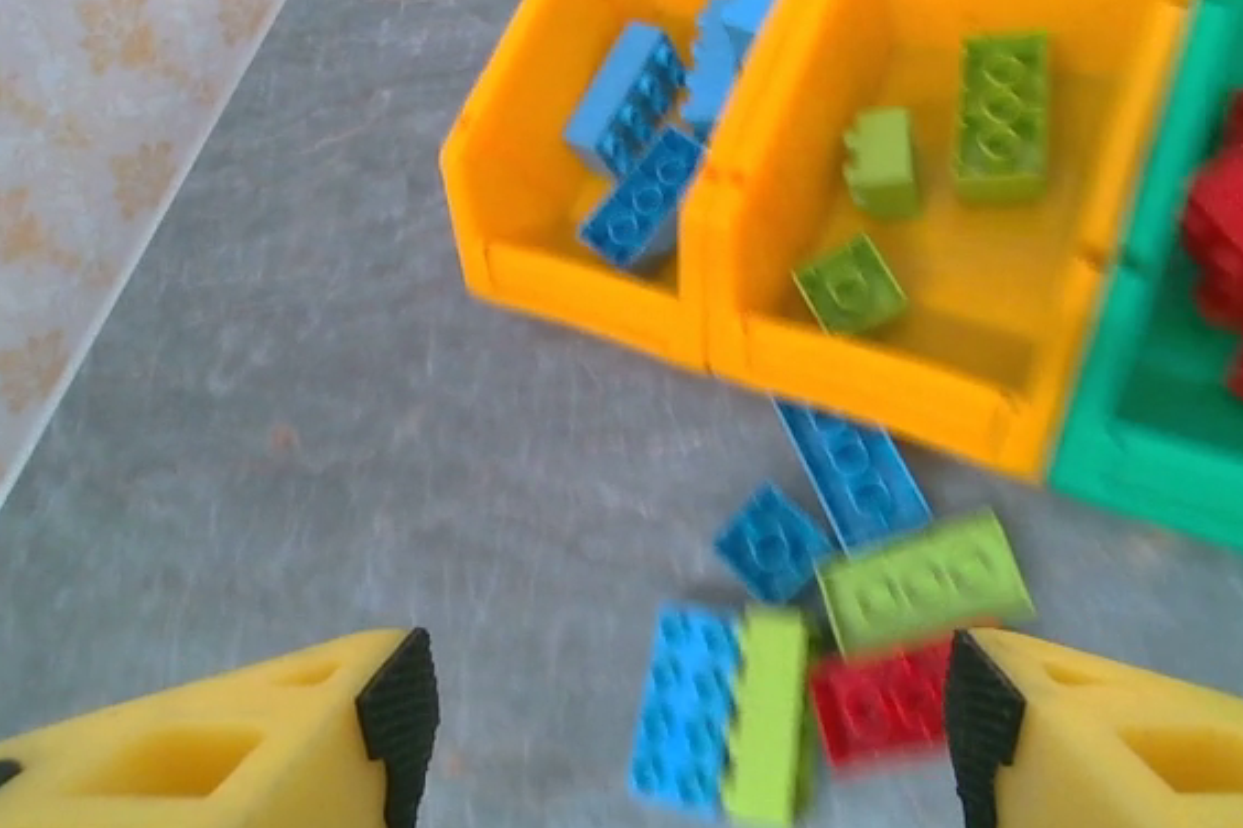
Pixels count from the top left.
### How far away from the viewer does the red brick at (880,694) sit? Answer in cm.
about 27.1 cm

### Say the depth of the blue brick at (690,701). Answer in cm.
about 29.4 cm

### How wide should I open the fingers to get around the lime brick at (924,580)? Answer in cm.
about 3.3 cm

### How long is the blue brick at (690,701), measured along its longest visible side? Answer in cm.
about 6.5 cm

### Determine the length of the lime brick at (924,580). Answer in cm.
about 6.5 cm

### how wide is the blue brick at (690,701), more than 7 cm?
no

